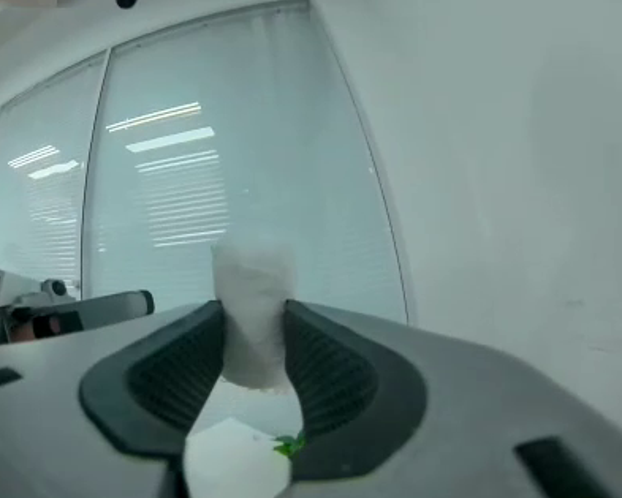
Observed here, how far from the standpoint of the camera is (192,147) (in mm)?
712

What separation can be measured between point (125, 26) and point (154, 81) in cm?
57.5

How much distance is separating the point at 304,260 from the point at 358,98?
58.6cm

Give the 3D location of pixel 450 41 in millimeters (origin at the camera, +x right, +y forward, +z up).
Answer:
(480, 546, 593)

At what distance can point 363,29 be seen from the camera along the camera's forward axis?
76.1 cm

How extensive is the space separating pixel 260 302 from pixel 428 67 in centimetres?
98.2

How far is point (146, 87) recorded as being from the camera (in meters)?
0.70

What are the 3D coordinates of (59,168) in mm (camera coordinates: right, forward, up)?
(-1100, 643, 299)

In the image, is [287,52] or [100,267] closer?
[100,267]

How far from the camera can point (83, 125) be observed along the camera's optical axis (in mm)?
656

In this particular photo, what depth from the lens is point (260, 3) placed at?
0.74 metres

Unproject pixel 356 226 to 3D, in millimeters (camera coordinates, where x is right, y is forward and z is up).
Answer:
(141, 746, 65)

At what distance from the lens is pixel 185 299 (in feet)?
2.27

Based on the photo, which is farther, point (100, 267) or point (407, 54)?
point (407, 54)

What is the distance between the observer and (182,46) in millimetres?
722

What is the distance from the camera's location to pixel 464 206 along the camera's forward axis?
750 millimetres

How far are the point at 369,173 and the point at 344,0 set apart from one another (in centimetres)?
88.9

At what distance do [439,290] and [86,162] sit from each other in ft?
4.50

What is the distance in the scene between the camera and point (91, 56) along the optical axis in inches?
25.35

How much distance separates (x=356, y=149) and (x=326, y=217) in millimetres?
251
